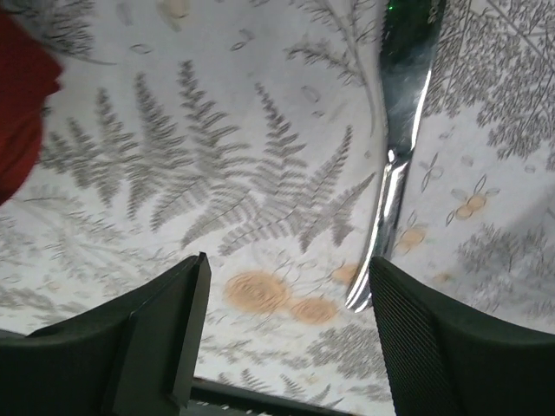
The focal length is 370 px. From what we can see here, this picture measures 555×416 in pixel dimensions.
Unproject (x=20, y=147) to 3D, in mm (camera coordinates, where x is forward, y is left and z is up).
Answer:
(157, 106, 25)

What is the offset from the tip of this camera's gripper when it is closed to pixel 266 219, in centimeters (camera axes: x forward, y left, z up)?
(4.5, 0.9, 1.4)

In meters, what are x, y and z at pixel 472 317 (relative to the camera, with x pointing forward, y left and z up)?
(0.081, -0.043, -0.024)

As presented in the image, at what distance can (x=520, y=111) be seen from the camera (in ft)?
0.512

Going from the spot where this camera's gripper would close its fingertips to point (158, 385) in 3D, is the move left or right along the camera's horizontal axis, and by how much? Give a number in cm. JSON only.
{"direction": "left", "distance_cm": 3.4}

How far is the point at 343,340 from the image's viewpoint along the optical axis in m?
0.263

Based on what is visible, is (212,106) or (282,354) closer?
(212,106)

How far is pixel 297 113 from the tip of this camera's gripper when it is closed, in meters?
0.061

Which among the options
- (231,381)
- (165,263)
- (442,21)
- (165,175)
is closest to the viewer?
(442,21)

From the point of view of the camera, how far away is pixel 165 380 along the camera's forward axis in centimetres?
9.8

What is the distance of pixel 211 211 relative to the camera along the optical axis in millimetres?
191

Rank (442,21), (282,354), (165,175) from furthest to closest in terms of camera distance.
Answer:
(282,354)
(165,175)
(442,21)

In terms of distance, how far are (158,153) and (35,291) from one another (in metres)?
0.133

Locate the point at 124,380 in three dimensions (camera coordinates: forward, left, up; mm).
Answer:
(76, 31, -35)

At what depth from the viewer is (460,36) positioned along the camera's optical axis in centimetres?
13.8

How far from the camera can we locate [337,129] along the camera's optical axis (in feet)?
0.533

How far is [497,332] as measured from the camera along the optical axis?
2.64 inches

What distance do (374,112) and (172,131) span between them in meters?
0.087

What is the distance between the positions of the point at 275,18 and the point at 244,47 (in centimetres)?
1.6

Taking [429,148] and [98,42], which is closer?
[98,42]

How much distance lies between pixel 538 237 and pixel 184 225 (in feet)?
0.638

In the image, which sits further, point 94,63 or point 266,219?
point 266,219

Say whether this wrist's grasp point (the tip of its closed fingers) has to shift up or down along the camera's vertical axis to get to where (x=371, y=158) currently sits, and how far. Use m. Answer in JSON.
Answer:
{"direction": "up", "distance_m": 0.043}

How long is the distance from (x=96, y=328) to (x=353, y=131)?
126 millimetres

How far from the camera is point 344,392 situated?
310mm

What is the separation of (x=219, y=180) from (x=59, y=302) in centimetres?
14.2

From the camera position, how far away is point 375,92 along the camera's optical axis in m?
0.152
